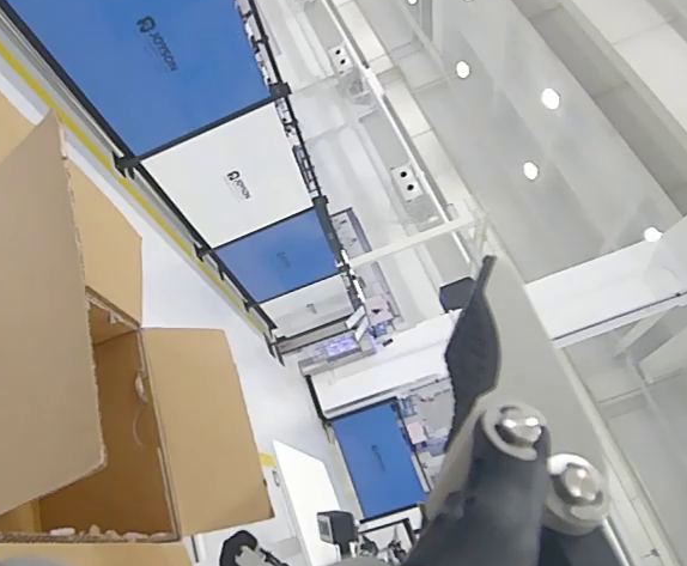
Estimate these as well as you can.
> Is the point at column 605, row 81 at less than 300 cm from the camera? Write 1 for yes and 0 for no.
0
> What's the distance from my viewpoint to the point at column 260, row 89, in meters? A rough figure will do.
3.26 m
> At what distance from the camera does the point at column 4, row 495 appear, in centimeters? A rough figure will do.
26 cm
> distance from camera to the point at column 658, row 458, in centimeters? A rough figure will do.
689 cm
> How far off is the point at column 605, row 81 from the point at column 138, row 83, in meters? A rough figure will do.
4.98 m
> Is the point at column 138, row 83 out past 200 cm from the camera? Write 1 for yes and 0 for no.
1
